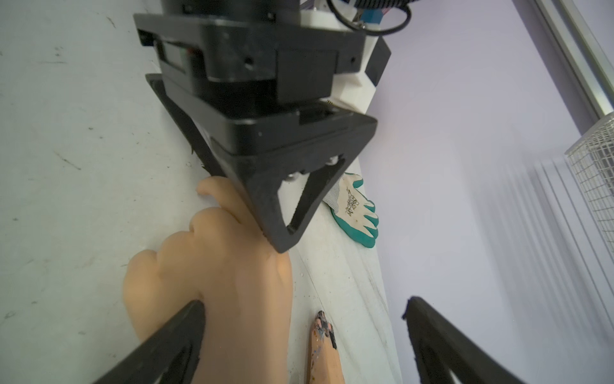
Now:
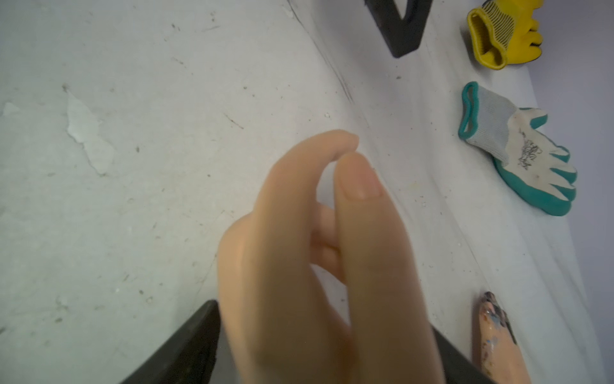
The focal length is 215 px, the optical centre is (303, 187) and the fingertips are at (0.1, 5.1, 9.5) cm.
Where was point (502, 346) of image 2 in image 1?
[324, 353]
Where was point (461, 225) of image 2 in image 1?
[305, 259]
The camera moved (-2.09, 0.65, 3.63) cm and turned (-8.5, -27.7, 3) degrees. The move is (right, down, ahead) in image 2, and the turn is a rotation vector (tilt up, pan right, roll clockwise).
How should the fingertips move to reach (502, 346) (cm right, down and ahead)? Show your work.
Match in image 1: (324, 353)
Lens distortion: small
With the camera's turn undone = (324, 353) rotated by (8.5, 27.7, -3) degrees = (444, 327)
Disparity in x = 444 - 502 = -58 px
Pixels from centre = 444 - 303 = 141 px
Depth = (focal length * move right - pixels from centre * move ahead) / disparity = (215 * (-2.09) - 141 * 3.63) / (-58) = (-449.35 - 511.83) / (-58) = -961.18 / (-58) = 16.6 cm
Right of the camera ~ 15.4 cm
Down from the camera ~ 11.5 cm
From the fingertips = (right, down, depth) - fingertips = (15.4, 11.5, 16.6) - (0.1, 5.1, 9.5) = (15.3, 6.4, 7.1) cm
Would closing now pinch that exact spot? no
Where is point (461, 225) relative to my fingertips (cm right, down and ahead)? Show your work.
Match in image 1: (305, 259)
Lens distortion: small
With the camera's turn undone = (305, 259) rotated by (8.5, 27.7, -3) degrees = (420, 228)
Disparity in x = 420 - 461 = -41 px
Pixels from centre = 420 - 303 = 117 px
Depth = (focal length * move right - pixels from centre * move ahead) / disparity = (215 * (-2.09) - 117 * 3.63) / (-41) = (-449.35 - 424.71) / (-41) = -874.06 / (-41) = 21.3 cm
Right of the camera ~ 15.7 cm
Down from the camera ~ 3.5 cm
From the fingertips = (right, down, depth) - fingertips = (15.7, 3.5, 21.3) - (0.1, 5.1, 9.5) = (15.6, -1.6, 11.8) cm
Would closing now pinch that exact spot? no
